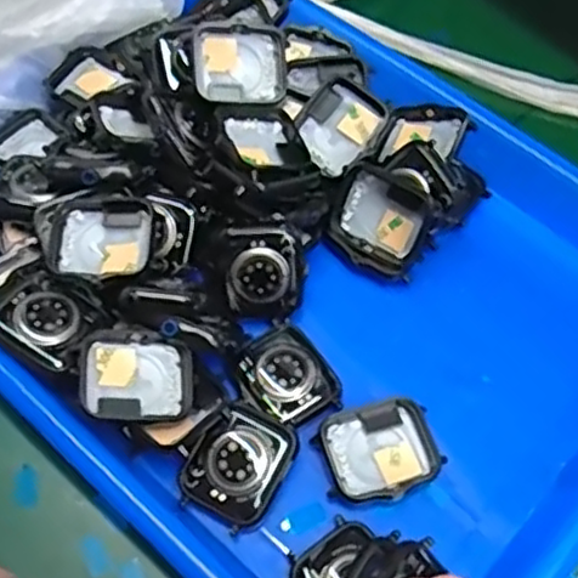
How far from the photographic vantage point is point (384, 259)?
1.177ft

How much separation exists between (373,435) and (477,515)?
0.168 ft

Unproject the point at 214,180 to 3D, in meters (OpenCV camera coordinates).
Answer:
(-0.033, -0.047, 0.345)

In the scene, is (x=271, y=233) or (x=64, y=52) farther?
(x=64, y=52)

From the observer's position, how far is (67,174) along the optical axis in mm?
335

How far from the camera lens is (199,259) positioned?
35.2cm

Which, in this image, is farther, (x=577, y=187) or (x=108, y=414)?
(x=577, y=187)

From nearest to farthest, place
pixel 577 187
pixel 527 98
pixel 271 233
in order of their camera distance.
1. pixel 271 233
2. pixel 577 187
3. pixel 527 98

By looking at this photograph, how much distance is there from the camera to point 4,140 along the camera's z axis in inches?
14.99

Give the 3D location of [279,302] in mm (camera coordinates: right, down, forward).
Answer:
(-4, 6, 337)

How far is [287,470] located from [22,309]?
123 mm

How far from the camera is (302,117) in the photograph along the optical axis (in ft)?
1.21

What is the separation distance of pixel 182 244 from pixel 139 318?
0.165ft

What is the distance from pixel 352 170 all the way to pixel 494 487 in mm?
150

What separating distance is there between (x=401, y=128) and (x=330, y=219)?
6.2 centimetres

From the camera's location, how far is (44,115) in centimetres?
39.0

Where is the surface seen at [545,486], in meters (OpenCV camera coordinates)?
(0.104, 0.080, 0.314)

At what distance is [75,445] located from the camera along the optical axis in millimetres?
295

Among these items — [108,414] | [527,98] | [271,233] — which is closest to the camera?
[108,414]

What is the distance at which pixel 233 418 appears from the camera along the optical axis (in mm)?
307

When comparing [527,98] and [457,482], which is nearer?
[457,482]

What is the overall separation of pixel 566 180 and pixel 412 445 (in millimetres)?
150

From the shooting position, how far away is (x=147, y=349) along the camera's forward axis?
31.6 centimetres
